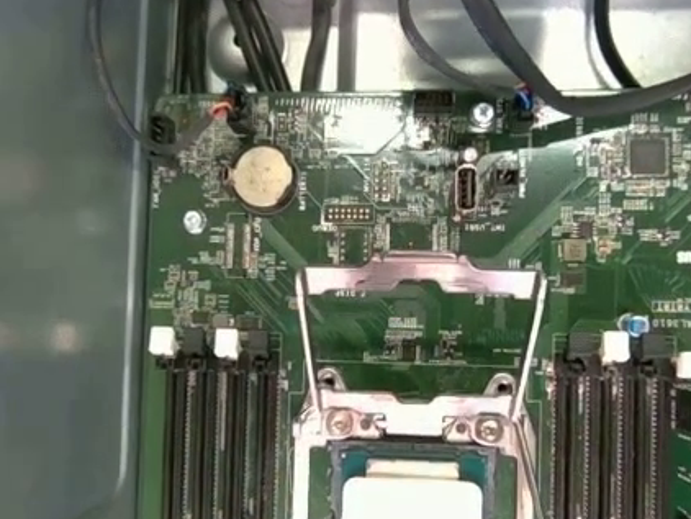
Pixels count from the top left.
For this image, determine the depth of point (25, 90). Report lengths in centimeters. Estimated at 15.3cm.
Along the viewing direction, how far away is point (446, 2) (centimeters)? Close to 23.5cm.
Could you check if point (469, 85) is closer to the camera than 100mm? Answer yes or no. No
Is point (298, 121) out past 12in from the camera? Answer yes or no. No
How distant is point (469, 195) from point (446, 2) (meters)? It's about 0.079m.
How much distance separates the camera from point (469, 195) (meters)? I'd estimate 0.200m.
